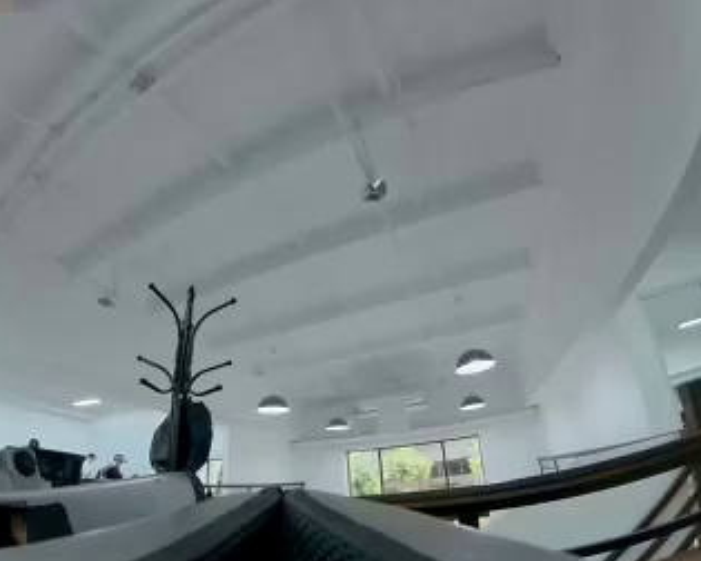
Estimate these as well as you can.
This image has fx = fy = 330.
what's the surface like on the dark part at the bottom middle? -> dark with a fine mesh-like texture
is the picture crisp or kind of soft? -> soft and a bit blurry
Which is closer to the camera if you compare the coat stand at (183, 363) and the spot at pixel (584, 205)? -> coat stand at (183, 363)
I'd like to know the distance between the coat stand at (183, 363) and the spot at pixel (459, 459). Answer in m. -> 8.10
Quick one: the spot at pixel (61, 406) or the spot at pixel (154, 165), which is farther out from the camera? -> spot at pixel (61, 406)
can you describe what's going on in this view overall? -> the camera is looking up from a low spot in a big white indoor space with beams across the ceiling and dome-shaped lamps hanging down. a black coat stand with something dark hanging on it is on the left, and a dark railing runs along the right. at the back there's a window with greenery outside.
